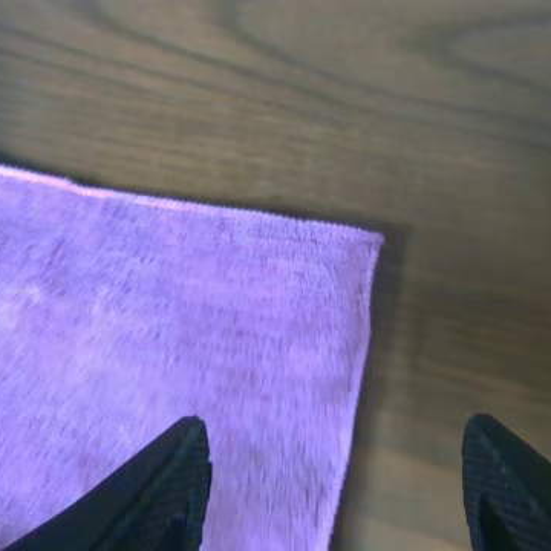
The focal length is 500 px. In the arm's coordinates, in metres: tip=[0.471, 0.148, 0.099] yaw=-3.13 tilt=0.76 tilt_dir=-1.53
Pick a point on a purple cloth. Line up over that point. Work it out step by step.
Purple cloth: at (74, 314)
Going straight down, the gripper lands at: (336, 450)
Error right in the picture ≈ -0.111 m
Error up in the picture ≈ 0.053 m
Picture right, in the arm's axes = (cos(yaw), sin(yaw)) = (cos(-3.13), sin(-3.13)) = (-1.000, -0.012)
Picture up, in the arm's axes = (-sin(yaw), cos(yaw)) = (0.012, -1.000)
Move = error right × picture right + error up × picture up = -0.111 × (-1.000, -0.012) + 0.053 × (0.012, -1.000) = (0.112, -0.052) m
New position = tip + move = (0.471, 0.148) + (0.112, -0.052) = (0.583, 0.096) m
Length of the move = √(0.112² + (-0.052)²) = 0.123 m
Lined up before the move (within 0.02 m)? 0.123 ≥ 0.02, so no
